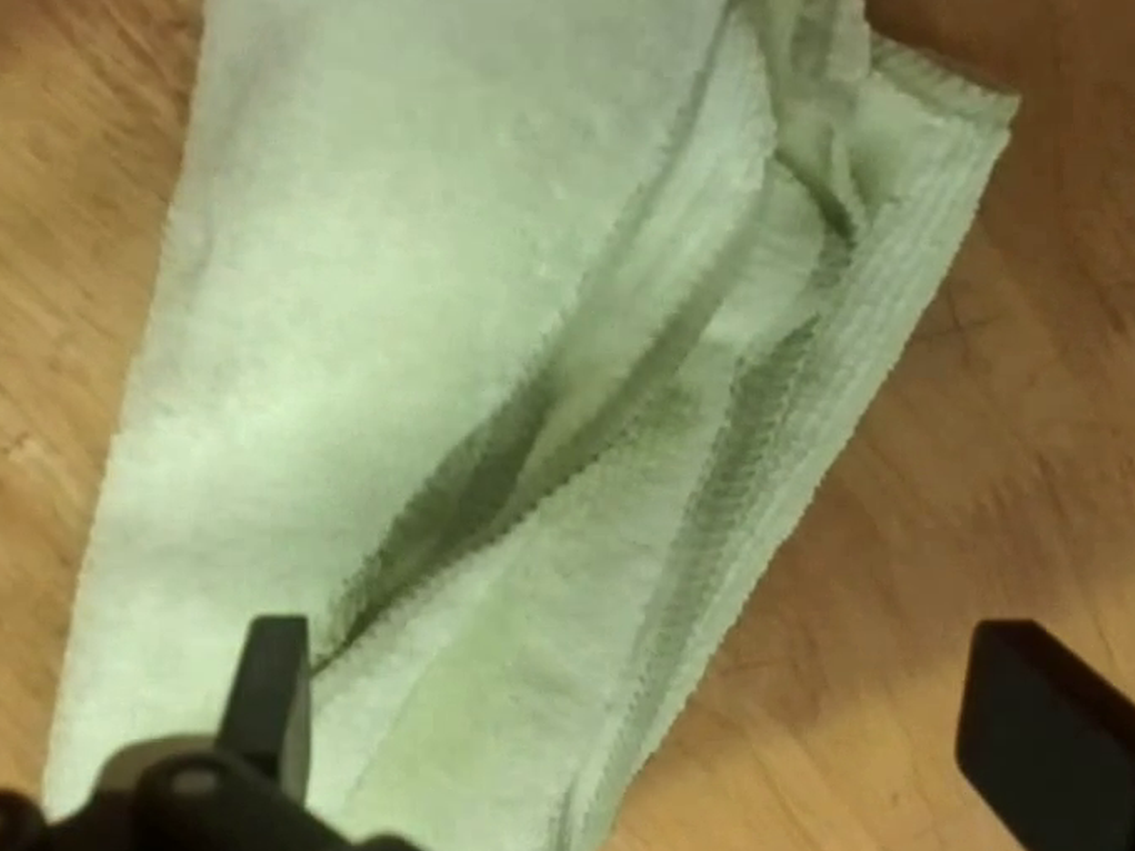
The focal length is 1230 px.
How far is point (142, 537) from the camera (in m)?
0.197
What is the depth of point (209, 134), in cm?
16.6
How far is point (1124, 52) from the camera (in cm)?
18.7
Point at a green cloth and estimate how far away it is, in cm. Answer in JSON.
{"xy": [579, 189], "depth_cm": 15.9}
